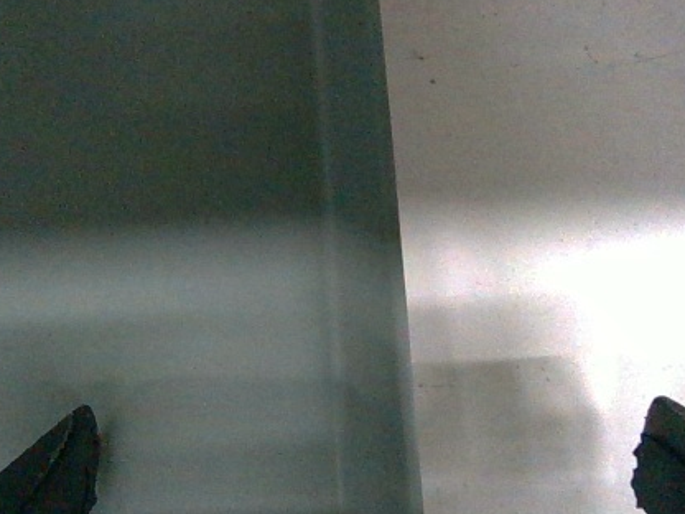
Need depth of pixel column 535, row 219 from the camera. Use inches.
4.5 inches
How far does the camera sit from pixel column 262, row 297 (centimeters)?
10.6 centimeters
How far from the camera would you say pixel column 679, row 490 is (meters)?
0.091 meters
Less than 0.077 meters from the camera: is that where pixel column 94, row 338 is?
no
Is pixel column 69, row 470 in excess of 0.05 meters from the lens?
yes
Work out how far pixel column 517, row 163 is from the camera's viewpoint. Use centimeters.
11.9 centimeters
